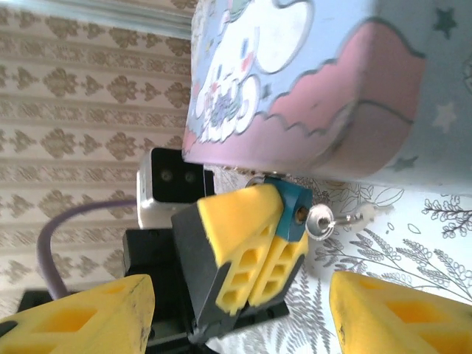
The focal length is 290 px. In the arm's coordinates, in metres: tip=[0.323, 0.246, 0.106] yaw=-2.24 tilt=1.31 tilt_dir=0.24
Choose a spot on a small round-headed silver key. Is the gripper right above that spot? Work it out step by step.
Small round-headed silver key: at (320, 220)
Going straight down, the gripper lands at: (444, 269)
Gap right in the image ≈ -0.010 m
Gap up in the image ≈ 0.022 m
Image right, in the arm's axes = (cos(yaw), sin(yaw)) = (cos(-2.24), sin(-2.24)) = (-0.620, -0.784)
Image up, in the arm's axes = (-sin(yaw), cos(yaw)) = (0.784, -0.620)
Move = gap right · image right + gap up · image up = -0.010 · (-0.620, -0.784) + 0.022 · (0.784, -0.620) = (0.023, -0.006) m
New position = tip + move = (0.323, 0.246) + (0.023, -0.006) = (0.346, 0.240) m
Length of the move = √(0.023² + (-0.006)²) = 0.024 m
Lined up (within 0.02 m)? 0.024 ≥ 0.02, so no
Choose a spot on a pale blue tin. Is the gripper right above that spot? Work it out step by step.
Pale blue tin: at (383, 88)
Going straight down, the gripper lands at: (444, 269)
Gap right in the image ≈ 0.053 m, after correcting for the viewing angle (in raw pixels, the point is left of the landing spot)
Gap up in the image ≈ 0.044 m
Image right, in the arm's axes = (cos(yaw), sin(yaw)) = (cos(-2.24), sin(-2.24)) = (-0.620, -0.784)
Image up, in the arm's axes = (-sin(yaw), cos(yaw)) = (0.784, -0.620)
Move = gap right · image right + gap up · image up = 0.053 · (-0.620, -0.784) + 0.044 · (0.784, -0.620) = (0.002, -0.069) m
New position = tip + move = (0.323, 0.246) + (0.002, -0.069) = (0.325, 0.177) m
Length of the move = √(0.002² + (-0.069)²) = 0.069 m
Lined up (within 0.02 m)? 0.069 ≥ 0.02, so no
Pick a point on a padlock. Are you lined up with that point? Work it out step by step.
Padlock: at (290, 209)
Going straight down, the gripper lands at: (444, 269)
Gap right in the image ≈ -0.016 m
Gap up in the image ≈ 0.027 m
Image right, in the arm's axes = (cos(yaw), sin(yaw)) = (cos(-2.24), sin(-2.24)) = (-0.620, -0.784)
Image up, in the arm's axes = (-sin(yaw), cos(yaw)) = (0.784, -0.620)
Move = gap right · image right + gap up · image up = -0.016 · (-0.620, -0.784) + 0.027 · (0.784, -0.620) = (0.031, -0.004) m
New position = tip + move = (0.323, 0.246) + (0.031, -0.004) = (0.354, 0.242) m
Length of the move = √(0.031² + (-0.004)²) = 0.031 m
Lined up (within 0.02 m)? 0.031 ≥ 0.02, so no
